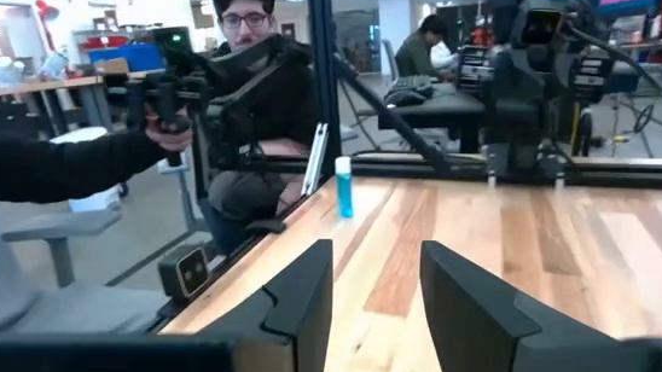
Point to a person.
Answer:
(243, 42)

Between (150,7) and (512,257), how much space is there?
5278 millimetres

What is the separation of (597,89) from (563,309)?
11.26 inches

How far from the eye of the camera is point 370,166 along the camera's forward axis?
0.801 m

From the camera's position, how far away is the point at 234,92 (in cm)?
87.5

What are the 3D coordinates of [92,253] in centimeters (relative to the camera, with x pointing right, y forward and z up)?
(-148.6, 246.7, -41.8)

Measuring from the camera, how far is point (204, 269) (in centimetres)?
45.3

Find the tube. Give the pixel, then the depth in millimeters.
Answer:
(344, 195), 606 millimeters

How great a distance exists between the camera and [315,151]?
29.84 inches

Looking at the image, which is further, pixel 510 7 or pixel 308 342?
pixel 510 7

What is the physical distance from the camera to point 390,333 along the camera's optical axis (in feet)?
1.189

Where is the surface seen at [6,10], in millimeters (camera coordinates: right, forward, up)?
(-2452, 3022, 1330)

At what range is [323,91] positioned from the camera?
0.751 metres

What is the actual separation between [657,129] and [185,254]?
16.273 ft

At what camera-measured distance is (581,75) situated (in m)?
0.487

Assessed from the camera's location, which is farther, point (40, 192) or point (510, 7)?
point (40, 192)

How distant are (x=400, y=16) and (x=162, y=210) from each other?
3.303 metres

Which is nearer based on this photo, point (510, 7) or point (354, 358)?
point (354, 358)

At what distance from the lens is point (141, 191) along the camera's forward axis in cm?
354.3
